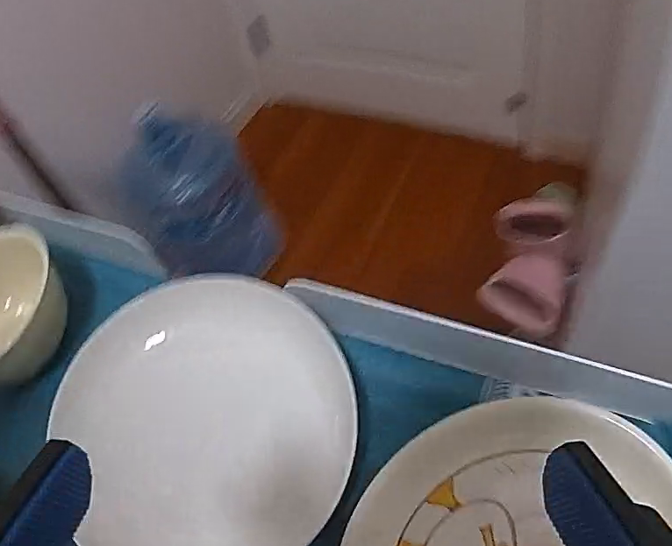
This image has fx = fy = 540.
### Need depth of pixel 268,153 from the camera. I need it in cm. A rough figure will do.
146

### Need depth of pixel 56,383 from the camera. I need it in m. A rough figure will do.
0.32

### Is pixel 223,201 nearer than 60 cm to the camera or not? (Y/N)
N

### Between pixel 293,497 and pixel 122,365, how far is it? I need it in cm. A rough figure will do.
13

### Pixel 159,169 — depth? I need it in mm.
961

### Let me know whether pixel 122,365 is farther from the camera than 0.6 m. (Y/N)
N

